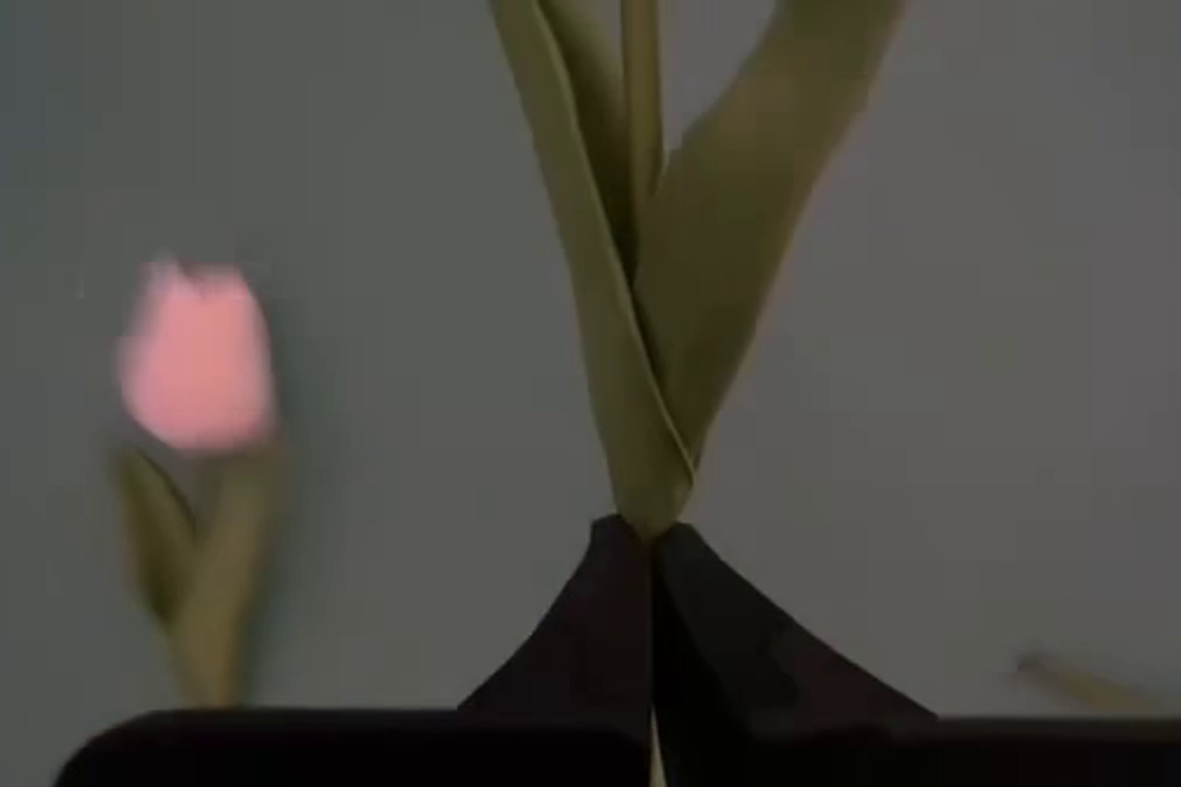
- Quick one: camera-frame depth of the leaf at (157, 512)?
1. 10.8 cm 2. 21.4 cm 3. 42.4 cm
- 2
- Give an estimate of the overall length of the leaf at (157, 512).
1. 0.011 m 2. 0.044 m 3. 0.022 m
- 2
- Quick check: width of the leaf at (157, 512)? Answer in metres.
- 0.018 m
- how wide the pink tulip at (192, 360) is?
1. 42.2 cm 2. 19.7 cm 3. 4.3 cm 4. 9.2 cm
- 3
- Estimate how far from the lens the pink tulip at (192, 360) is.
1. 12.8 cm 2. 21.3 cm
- 2
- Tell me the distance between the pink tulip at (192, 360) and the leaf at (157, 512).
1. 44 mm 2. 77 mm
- 1
